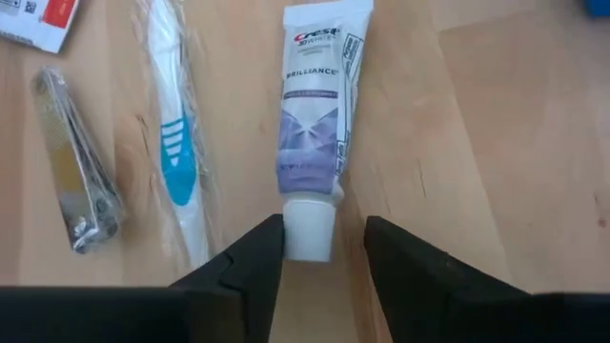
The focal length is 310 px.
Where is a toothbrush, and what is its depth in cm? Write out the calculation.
Location: (178, 161)
Endpoints: (160, 136), (190, 132)
Apparent span = √((190 − 160)² + (136 − 132)²) = 30 px
True span ≈ 1.1 cm
Distance = focal length × true span / apparent span = 310 × 1.1 / 30 = 11.4 cm
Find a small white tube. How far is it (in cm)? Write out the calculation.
Location: (325, 27)
Endpoints: (281, 121), (350, 132)
Apparent span = √((350 − 281)² + (132 − 121)²) = 70 px
True span ≈ 2.3 cm
Distance = focal length × true span / apparent span = 310 × 2.3 / 70 = 10.2 cm
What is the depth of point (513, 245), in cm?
10.5
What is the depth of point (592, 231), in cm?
10.4
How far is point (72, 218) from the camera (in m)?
0.111
